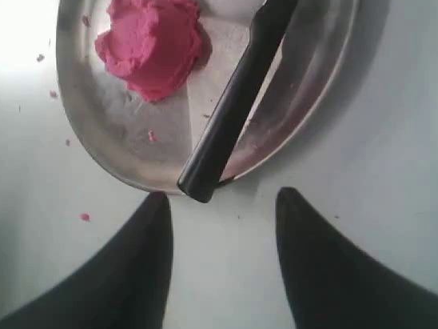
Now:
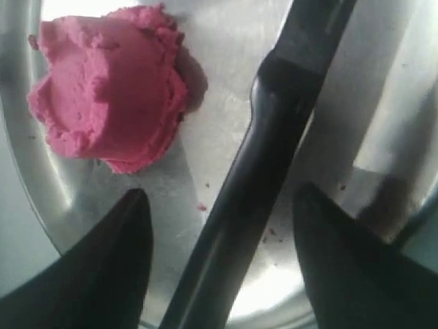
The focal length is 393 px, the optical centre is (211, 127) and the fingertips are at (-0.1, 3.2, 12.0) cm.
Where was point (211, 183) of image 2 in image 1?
[214, 98]
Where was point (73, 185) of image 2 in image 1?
[110, 114]
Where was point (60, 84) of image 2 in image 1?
[118, 33]
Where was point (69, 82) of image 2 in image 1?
[126, 32]
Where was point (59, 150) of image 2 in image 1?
[116, 72]
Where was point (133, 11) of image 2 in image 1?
out of view
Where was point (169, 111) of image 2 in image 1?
[189, 54]
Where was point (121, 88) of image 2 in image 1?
[164, 31]
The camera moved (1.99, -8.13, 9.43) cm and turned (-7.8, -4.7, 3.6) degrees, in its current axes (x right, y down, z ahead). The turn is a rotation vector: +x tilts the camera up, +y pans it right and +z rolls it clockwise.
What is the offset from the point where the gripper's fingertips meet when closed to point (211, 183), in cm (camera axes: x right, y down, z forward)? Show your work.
Match in image 1: (214, 98)
Lens distortion: small
Without the rotation = (214, 98) rotated by (7.8, 4.7, -3.6) degrees = (243, 42)
Shift in y = 42 - 183 = -141 px
Pixels from centre = 42 - 127 = -85 px
Depth = (focal length * move down - pixels from centre * move ahead) / shift = (393 * (-8.13) - (-85) * 9.43) / (-141) = (-3195.09 - (-801.55)) / (-141) = -2393.54 / (-141) = 17.0 cm
Right of the camera = (x - centre x) * depth / focal length = (211 - 211) * 17.0 / 393 = 0.0 cm
Down from the camera = (y - centre y) * depth / focal length = (183 - 127) * 17.0 / 393 = 2.4 cm
From the fingertips = (right, down, depth) - fingertips = (0.0, 2.4, 17.0) - (-0.1, 3.2, 12.0) = (0.1, -0.8, 5.0) cm
If I closed now, would that point be between the fingertips? no
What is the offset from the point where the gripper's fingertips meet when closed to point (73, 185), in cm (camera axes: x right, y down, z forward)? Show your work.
Match in image 1: (110, 114)
Lens distortion: small
Without the rotation = (110, 114) rotated by (7.8, 4.7, -3.6) degrees = (140, 66)
Shift in y = 66 - 185 = -119 px
Pixels from centre = 66 - 127 = -61 px
Depth = (focal length * move down - pixels from centre * move ahead) / shift = (393 * (-8.13) - (-61) * 9.43) / (-119) = (-3195.09 - (-575.23)) / (-119) = -2619.86 / (-119) = 22.0 cm
Right of the camera = (x - centre x) * depth / focal length = (73 - 211) * 22.0 / 393 = -7.7 cm
Down from the camera = (y - centre y) * depth / focal length = (185 - 127) * 22.0 / 393 = 3.2 cm
From the fingertips = (right, down, depth) - fingertips = (-7.7, 3.2, 22.0) - (-0.1, 3.2, 12.0) = (-7.6, 0.0, 10.0) cm
If I closed now, would that point be between the fingertips? no
